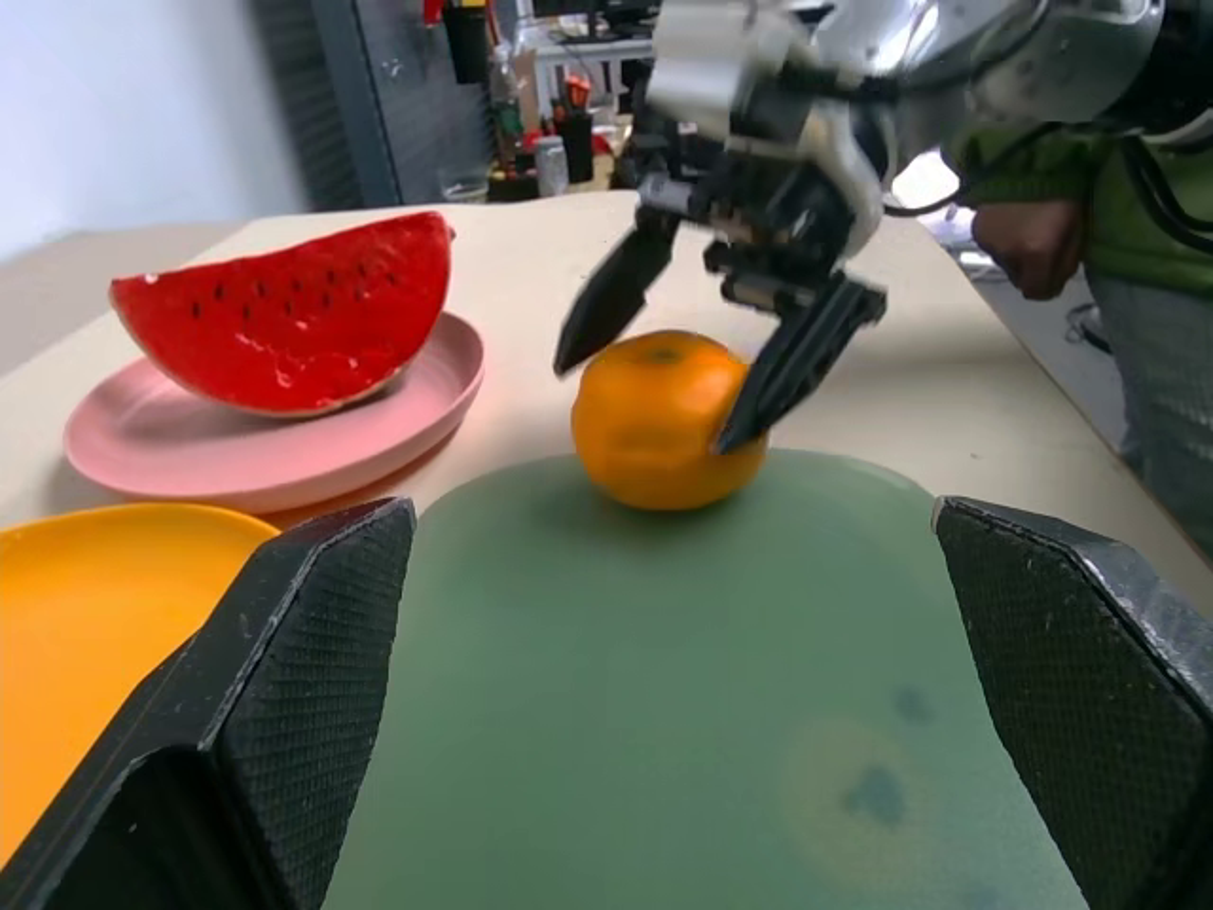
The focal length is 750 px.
Operator: Quick one: is the orange near <658, 393> under 0.03 m wide? Answer yes or no.
Robot: No.
Operator: Please tell me how long the red watermelon-like wedge is. Give it in m.
Robot: 0.14
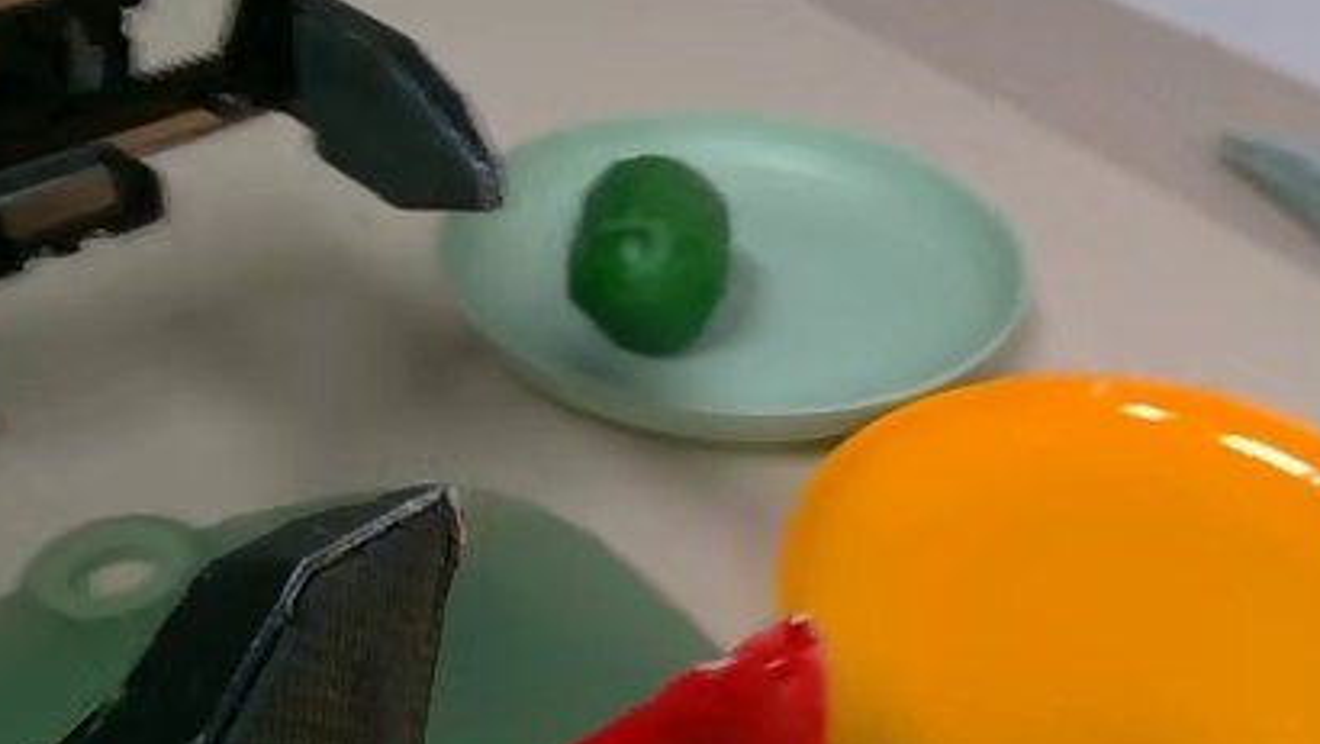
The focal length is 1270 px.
Operator: Quick one: is the green fruit under 0.1 m wide? Answer yes or no.
Robot: Yes.
